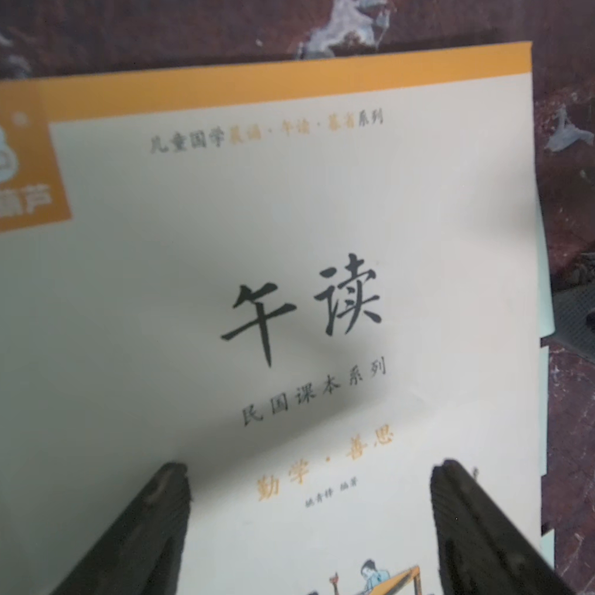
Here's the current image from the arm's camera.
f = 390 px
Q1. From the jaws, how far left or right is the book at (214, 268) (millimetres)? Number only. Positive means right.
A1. -22

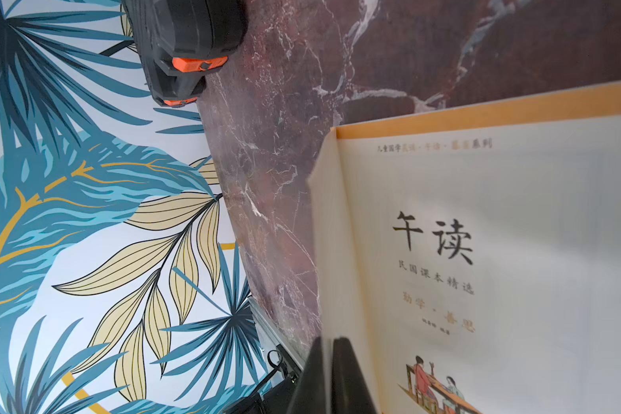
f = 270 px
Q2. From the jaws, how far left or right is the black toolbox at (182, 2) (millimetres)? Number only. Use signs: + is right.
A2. -127

